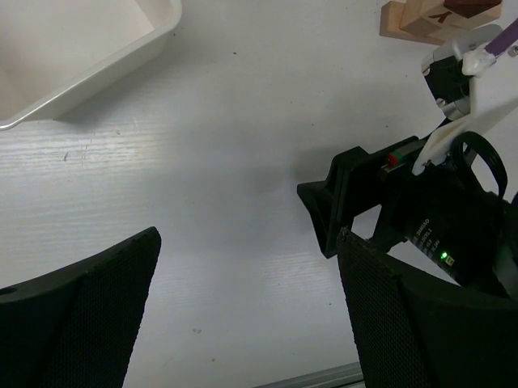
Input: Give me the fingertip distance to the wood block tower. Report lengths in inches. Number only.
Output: 11.7
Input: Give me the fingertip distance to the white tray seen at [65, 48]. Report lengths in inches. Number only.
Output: 9.5
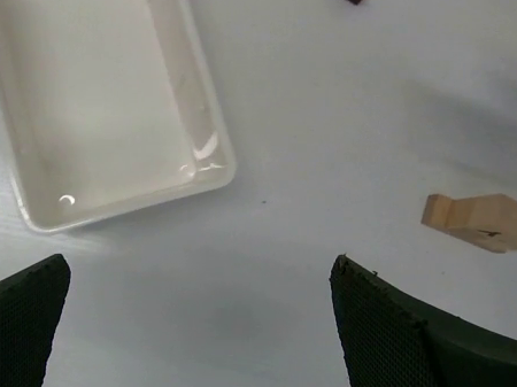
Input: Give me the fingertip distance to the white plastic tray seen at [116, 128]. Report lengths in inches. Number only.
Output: 10.2
